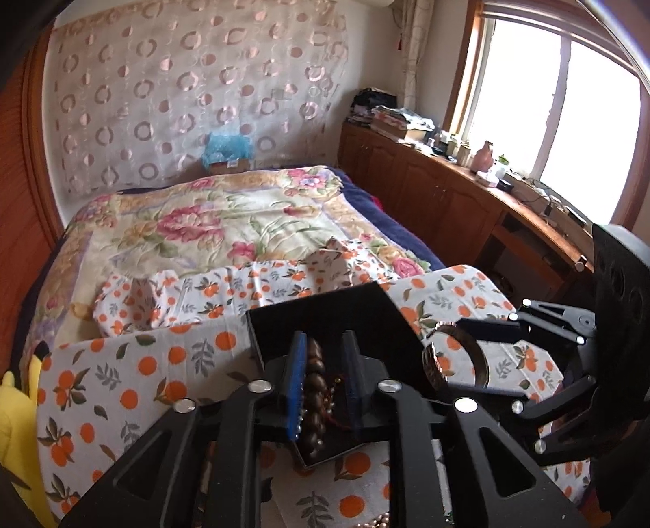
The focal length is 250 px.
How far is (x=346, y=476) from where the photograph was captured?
0.502 ft

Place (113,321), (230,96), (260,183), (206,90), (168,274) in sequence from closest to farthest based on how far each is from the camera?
1. (113,321)
2. (168,274)
3. (260,183)
4. (206,90)
5. (230,96)

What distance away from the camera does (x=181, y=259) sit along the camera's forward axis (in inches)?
26.84

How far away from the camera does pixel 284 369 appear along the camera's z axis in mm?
91

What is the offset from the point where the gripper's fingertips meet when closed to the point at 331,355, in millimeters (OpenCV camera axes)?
(7, 39, 96)

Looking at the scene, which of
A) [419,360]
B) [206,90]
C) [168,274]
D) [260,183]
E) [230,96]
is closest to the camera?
[419,360]

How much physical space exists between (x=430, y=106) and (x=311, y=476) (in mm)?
2184

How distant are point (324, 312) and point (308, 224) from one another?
2.429 feet

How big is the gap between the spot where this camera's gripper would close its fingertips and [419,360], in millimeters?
111

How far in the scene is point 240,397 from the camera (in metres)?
0.070

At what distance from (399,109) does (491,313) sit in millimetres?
1801

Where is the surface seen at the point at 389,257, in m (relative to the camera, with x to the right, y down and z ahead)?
(0.226, -0.067, 0.850)

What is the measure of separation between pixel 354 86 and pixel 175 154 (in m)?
1.528

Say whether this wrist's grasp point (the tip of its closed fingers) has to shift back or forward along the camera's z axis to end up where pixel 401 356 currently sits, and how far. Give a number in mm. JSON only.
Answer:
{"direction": "forward", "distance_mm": 85}

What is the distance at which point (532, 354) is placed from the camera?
0.267m

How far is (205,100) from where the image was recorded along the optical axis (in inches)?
50.07

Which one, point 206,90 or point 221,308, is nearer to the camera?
point 221,308

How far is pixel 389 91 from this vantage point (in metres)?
1.668

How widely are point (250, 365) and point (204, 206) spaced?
0.931 meters

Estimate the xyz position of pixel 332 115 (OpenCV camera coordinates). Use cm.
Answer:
(7.0, -134.0, 177.1)

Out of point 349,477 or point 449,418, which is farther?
point 349,477

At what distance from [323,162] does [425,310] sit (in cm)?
202.4

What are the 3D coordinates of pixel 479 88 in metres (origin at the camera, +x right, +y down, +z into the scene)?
(1.145, -1.392, 1.183)

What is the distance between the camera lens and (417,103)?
1.583m

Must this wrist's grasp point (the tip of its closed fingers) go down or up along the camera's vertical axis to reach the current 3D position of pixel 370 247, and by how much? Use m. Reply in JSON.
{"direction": "up", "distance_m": 0.140}

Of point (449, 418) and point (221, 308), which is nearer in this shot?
point (449, 418)

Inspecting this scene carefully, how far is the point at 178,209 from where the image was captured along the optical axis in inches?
35.59
